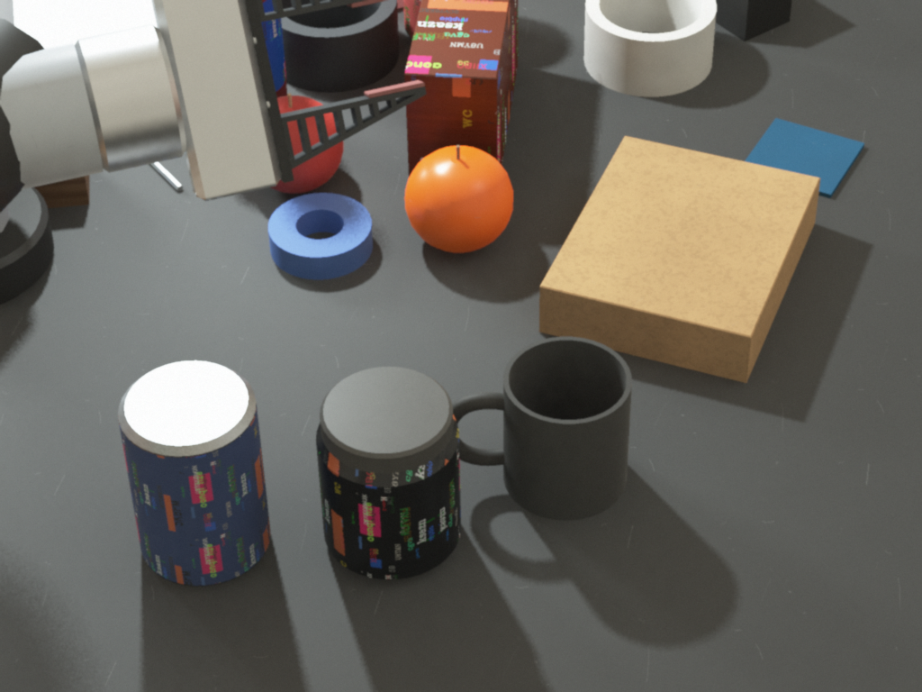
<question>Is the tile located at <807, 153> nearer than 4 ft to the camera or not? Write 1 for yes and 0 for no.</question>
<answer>0</answer>
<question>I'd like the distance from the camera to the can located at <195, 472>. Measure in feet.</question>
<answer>I'd say 3.6 ft.</answer>
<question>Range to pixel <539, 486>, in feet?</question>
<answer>Depth: 3.9 ft.</answer>
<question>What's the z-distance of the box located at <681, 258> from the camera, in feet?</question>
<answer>I'd estimate 4.3 ft.</answer>
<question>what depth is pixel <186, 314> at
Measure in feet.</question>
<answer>Looks like 4.4 ft.</answer>
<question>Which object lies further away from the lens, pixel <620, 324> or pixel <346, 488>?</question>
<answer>Pixel <620, 324> is farther.</answer>
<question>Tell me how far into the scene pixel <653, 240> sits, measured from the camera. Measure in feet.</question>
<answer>About 4.3 ft from the camera.</answer>
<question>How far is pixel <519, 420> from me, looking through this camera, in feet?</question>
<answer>It's roughly 3.8 ft from the lens.</answer>
